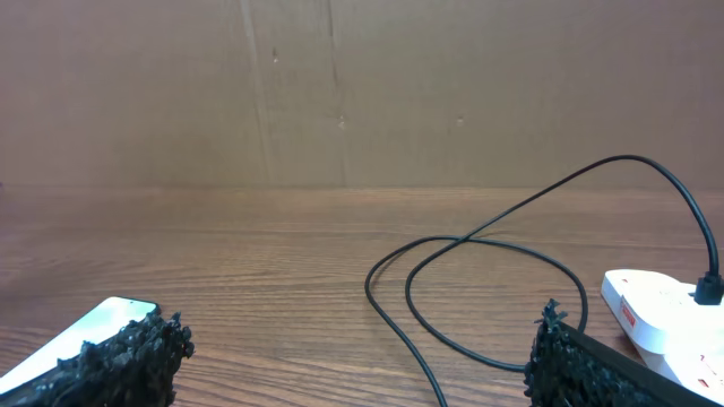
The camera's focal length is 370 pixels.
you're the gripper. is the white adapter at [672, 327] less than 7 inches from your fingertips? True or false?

false

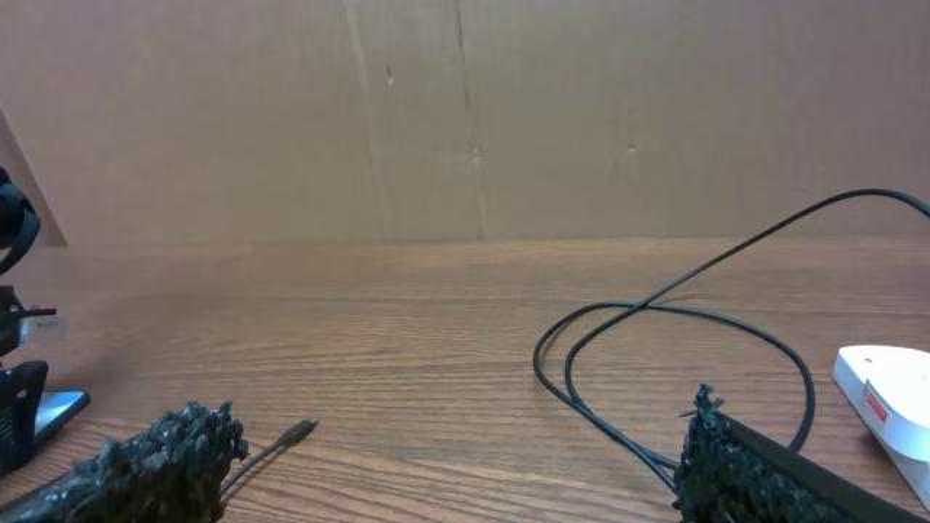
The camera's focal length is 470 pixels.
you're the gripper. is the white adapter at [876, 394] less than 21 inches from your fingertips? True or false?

true

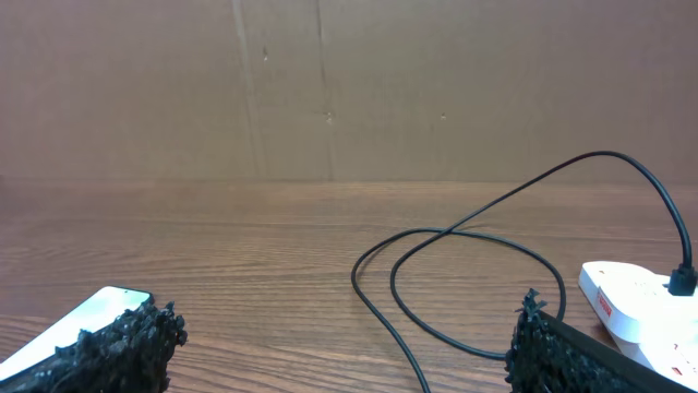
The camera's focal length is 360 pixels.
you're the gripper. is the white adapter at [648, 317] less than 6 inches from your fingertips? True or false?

false

